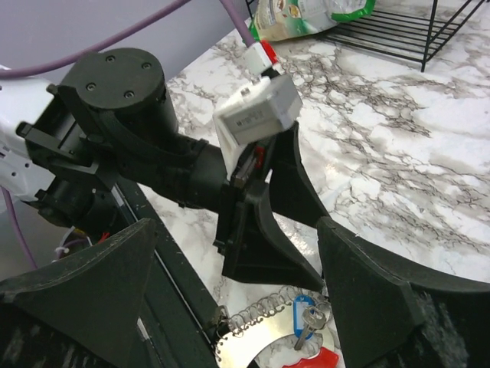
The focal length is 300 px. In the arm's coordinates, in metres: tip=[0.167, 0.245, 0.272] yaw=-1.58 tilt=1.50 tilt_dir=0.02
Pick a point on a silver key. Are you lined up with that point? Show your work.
Silver key: pixel (314, 317)
Going straight down, the gripper lands at: (312, 324)
Gap right in the image ≈ 0.003 m
Gap up in the image ≈ 0.006 m
Image right, in the arm's axes = (cos(yaw), sin(yaw)) = (cos(-1.58), sin(-1.58)) = (-0.009, -1.000)
Image up, in the arm's axes = (-sin(yaw), cos(yaw)) = (1.000, -0.009)
Move = gap right × image right + gap up × image up = 0.003 × (-0.009, -1.000) + 0.006 × (1.000, -0.009) = (0.006, -0.003) m
Goal = tip + move = (0.167, 0.245) + (0.006, -0.003) = (0.173, 0.242) m
Length of the move = √(0.006² + (-0.003)²) = 0.007 m
Lined up (within 0.02 m)? 0.007 < 0.02, so yes
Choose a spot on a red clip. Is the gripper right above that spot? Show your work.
Red clip: pixel (272, 54)
Going straight down, the gripper lands at: (312, 324)
Gap right in the image ≈ 0.028 m, after correcting for the viewing angle (in raw pixels, the point is left of the landing spot)
Gap up in the image ≈ 0.128 m
Image right, in the arm's axes = (cos(yaw), sin(yaw)) = (cos(-1.58), sin(-1.58)) = (-0.009, -1.000)
Image up, in the arm's axes = (-sin(yaw), cos(yaw)) = (1.000, -0.009)
Move = gap right × image right + gap up × image up = 0.028 × (-0.009, -1.000) + 0.128 × (1.000, -0.009) = (0.128, -0.029) m
Goal = tip + move = (0.167, 0.245) + (0.128, -0.029) = (0.295, 0.216) m
Length of the move = √(0.128² + (-0.029)²) = 0.131 m
Lined up (within 0.02 m)? 0.131 ≥ 0.02, so no
